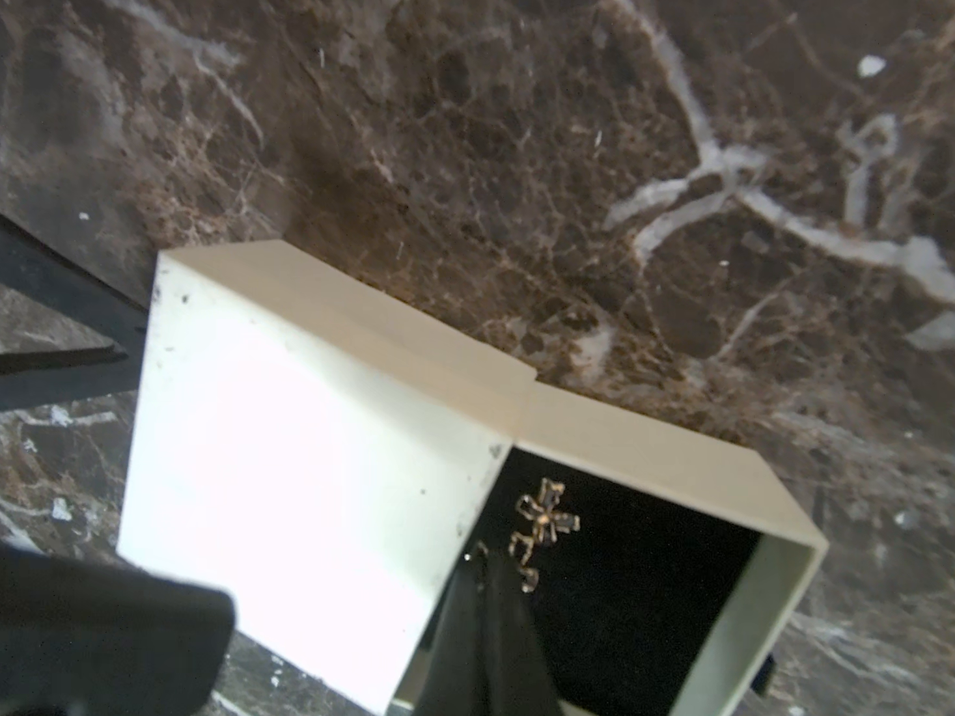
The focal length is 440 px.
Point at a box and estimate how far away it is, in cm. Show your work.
Location: (333, 433)
Endpoints: (140, 393), (757, 668)
Apparent span = √((757 - 140)² + (668 - 393)²) = 676 px
Real span ≈ 13.9 cm
Depth = focal length × real span / apparent span = 440 × 13.9 / 676 = 9.0 cm
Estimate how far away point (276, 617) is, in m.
0.103
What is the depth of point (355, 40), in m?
0.105
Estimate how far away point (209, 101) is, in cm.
11.6
